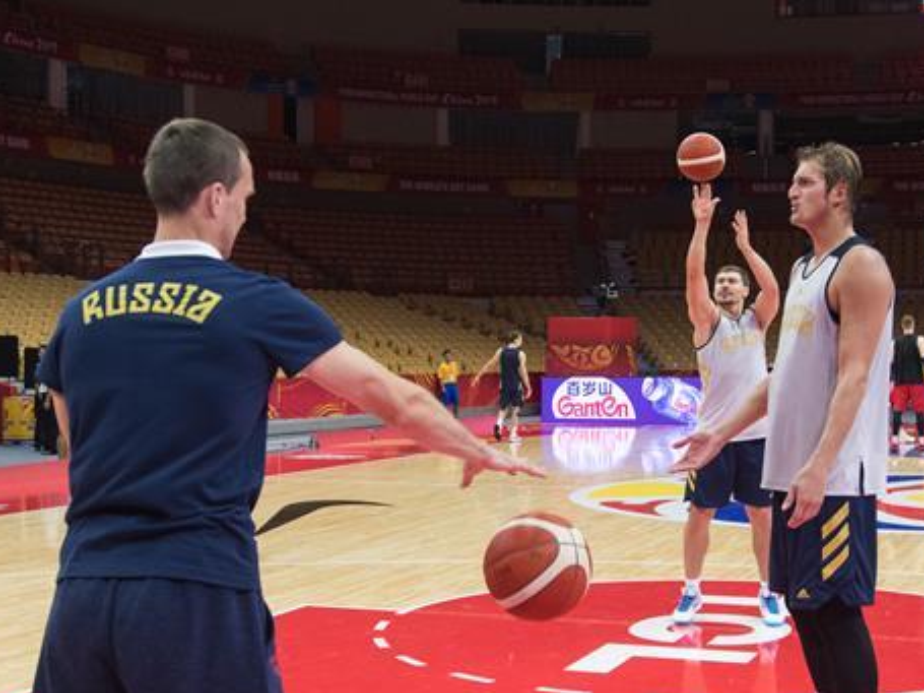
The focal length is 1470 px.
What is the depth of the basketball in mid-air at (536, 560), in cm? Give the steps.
Opposite edges: (481, 566), (592, 566)
Actual size ≈ 28.3 cm
Size in pixels = 592 - 481 = 111 px
Depth = focal length × actual size / size in pixels = 1470 × 28.3 / 111 = 374.8 cm
